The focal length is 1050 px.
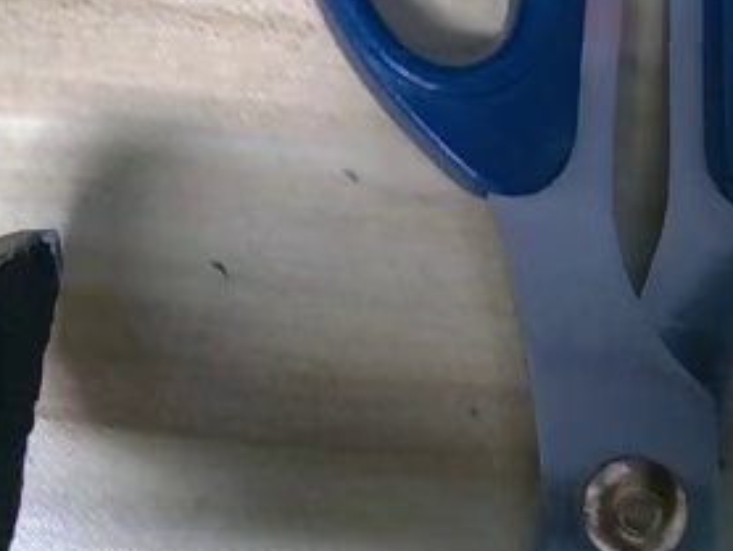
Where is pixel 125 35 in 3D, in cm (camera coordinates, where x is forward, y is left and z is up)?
(11.4, 2.7, 2.7)

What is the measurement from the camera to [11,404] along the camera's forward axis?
0.090 metres

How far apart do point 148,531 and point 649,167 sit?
66mm

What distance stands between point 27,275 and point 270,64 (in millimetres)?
37

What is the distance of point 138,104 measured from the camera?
114mm

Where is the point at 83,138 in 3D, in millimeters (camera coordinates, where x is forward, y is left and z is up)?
(114, 32, 15)

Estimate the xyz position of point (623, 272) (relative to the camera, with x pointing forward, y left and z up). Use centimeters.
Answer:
(10.6, -2.6, 0.0)

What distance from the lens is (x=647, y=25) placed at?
0.368 feet

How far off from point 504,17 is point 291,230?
0.111ft

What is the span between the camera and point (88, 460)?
112mm

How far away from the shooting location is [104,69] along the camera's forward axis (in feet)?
0.373

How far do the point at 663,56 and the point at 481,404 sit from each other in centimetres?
4.3

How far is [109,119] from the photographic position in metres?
0.114

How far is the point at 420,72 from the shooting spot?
103mm

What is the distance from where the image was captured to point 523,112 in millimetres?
104

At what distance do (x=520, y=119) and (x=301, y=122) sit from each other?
0.025 meters

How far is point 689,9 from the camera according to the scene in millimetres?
109
